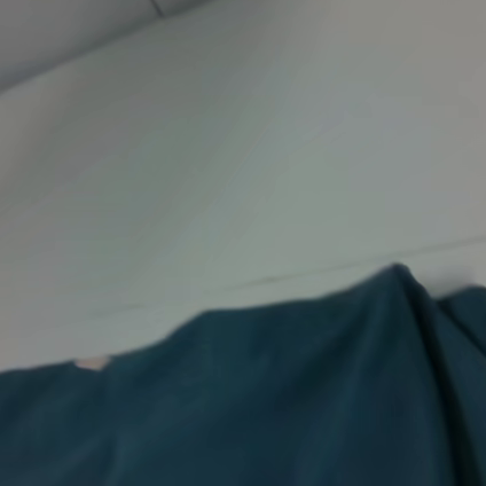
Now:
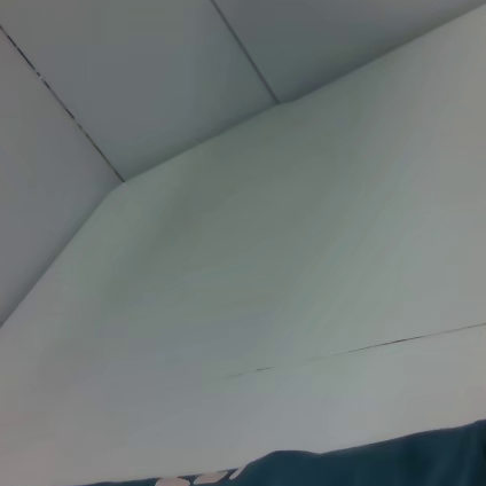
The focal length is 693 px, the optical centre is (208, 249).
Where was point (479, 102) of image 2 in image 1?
[365, 30]
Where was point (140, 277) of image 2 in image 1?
[10, 204]
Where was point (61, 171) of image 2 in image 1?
out of view
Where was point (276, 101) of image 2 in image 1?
[161, 15]
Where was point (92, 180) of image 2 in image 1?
out of view
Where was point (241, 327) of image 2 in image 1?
[115, 263]
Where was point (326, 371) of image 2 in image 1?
[199, 313]
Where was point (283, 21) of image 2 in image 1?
out of view
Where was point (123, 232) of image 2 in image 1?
out of view
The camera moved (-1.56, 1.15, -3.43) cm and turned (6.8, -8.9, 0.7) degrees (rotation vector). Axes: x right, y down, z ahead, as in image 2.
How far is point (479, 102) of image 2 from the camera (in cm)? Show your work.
In image 1: (365, 30)
Lens distortion: small
Without the rotation = (365, 30) rotated by (-6.8, 8.9, -0.7) degrees = (474, 107)
Shift in x = 474 - 479 = -5 px, too small to triangulate
Depth by eye ≈ 65.9 cm
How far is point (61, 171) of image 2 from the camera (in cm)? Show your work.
In image 1: out of view, so can't triangulate
Depth by eye ≈ 122.2 cm
